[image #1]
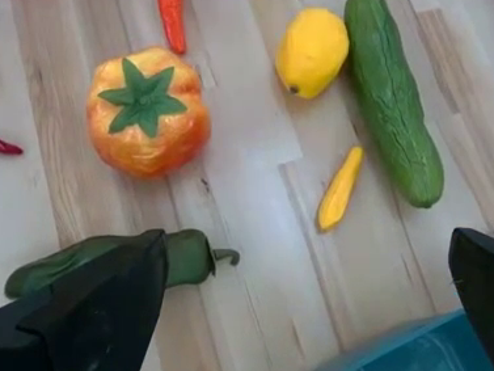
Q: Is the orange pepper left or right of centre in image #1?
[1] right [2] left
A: 2
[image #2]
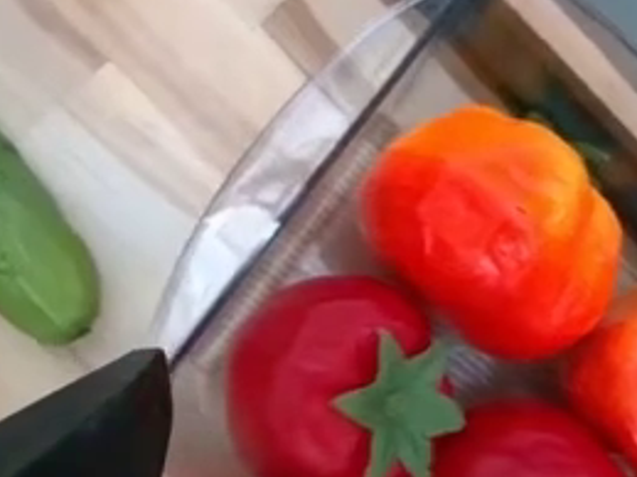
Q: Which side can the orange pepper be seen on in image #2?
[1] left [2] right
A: 2
